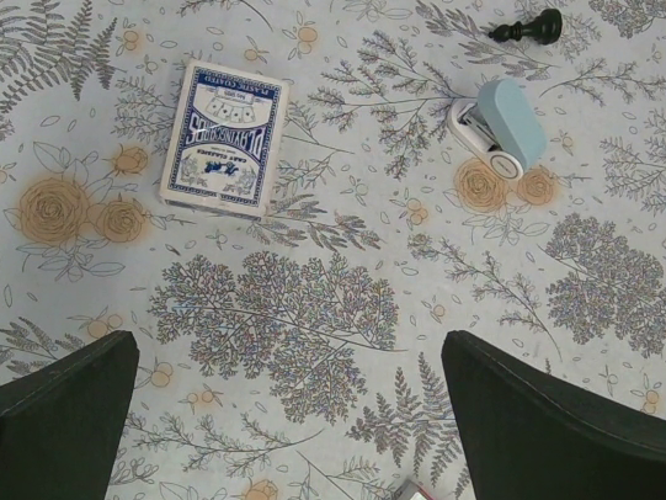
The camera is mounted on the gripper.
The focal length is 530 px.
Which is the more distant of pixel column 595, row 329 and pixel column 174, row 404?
Pixel column 595, row 329.
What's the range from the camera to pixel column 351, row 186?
354 millimetres.
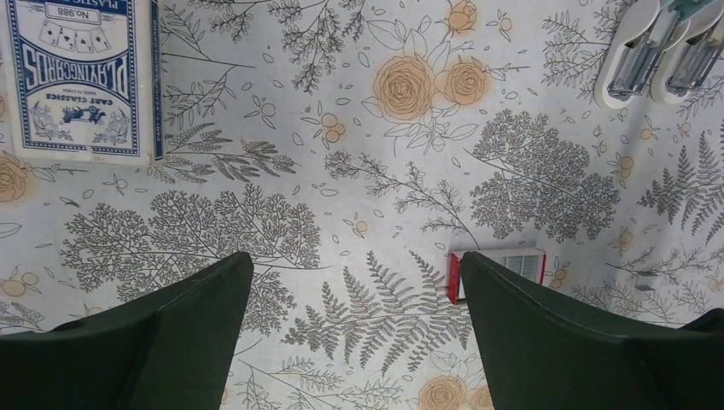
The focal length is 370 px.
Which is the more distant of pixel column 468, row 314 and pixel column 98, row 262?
Pixel column 468, row 314.
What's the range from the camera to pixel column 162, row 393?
82 millimetres.
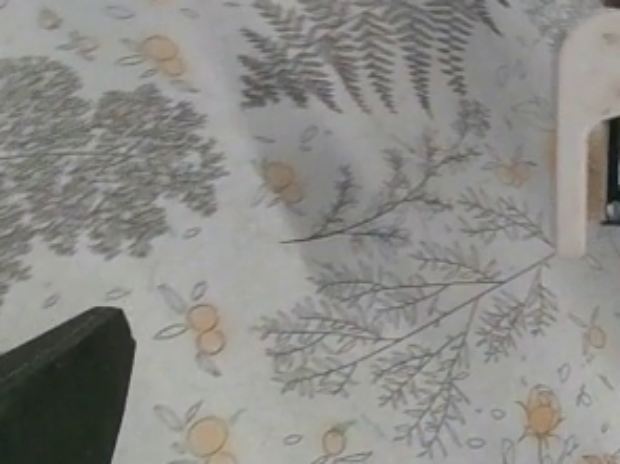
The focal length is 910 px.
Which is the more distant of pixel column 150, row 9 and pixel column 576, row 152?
Pixel column 150, row 9.
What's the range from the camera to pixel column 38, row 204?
281 millimetres.
